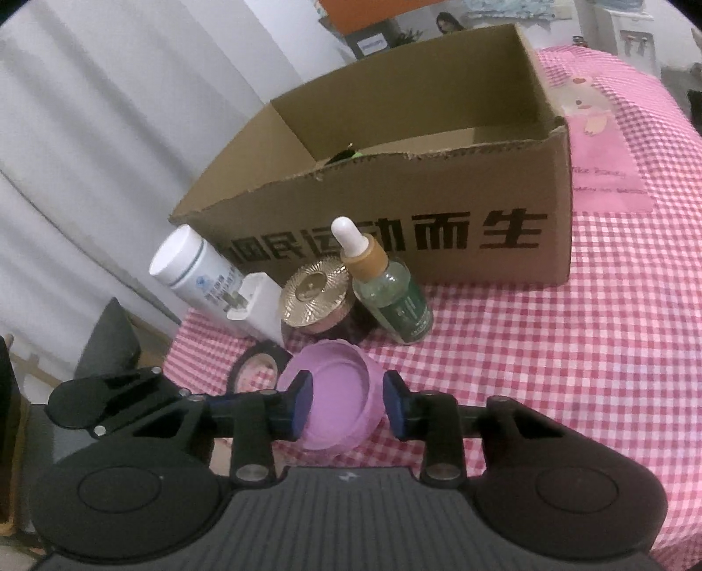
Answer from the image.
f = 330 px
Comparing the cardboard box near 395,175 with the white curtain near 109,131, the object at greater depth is the white curtain.
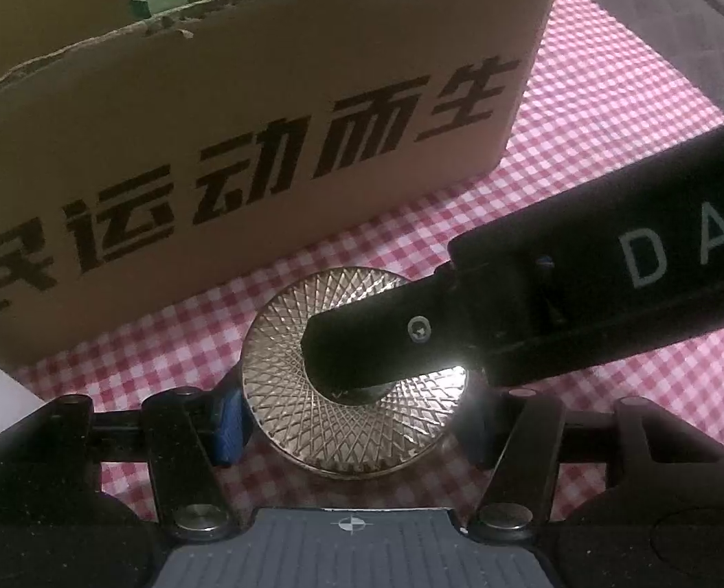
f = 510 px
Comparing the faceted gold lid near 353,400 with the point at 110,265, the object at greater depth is the point at 110,265.
